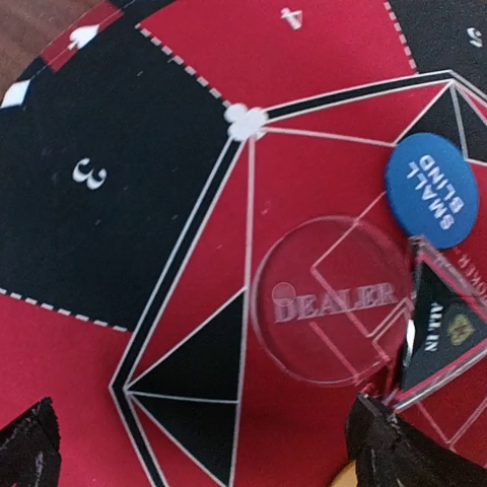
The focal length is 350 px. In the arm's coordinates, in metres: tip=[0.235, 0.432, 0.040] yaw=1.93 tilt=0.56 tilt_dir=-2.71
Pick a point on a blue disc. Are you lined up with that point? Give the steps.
Blue disc: pixel (431, 187)
Going straight down, the gripper lands at: (209, 400)
Error right in the image ≈ 0.092 m
Error up in the image ≈ 0.078 m
Image right, in the arm's axes = (cos(yaw), sin(yaw)) = (cos(1.93), sin(1.93)) = (-0.352, 0.936)
Image up, in the arm's axes = (-sin(yaw), cos(yaw)) = (-0.936, -0.352)
Move = error right × image right + error up × image up = 0.092 × (-0.352, 0.936) + 0.078 × (-0.936, -0.352) = (-0.105, 0.059) m
New position = tip + move = (0.235, 0.432) + (-0.105, 0.059) = (0.130, 0.491) m
Length of the move = √((-0.105)² + 0.059²) = 0.120 m
Lined up (within 0.02 m)? 0.120 ≥ 0.02, so no
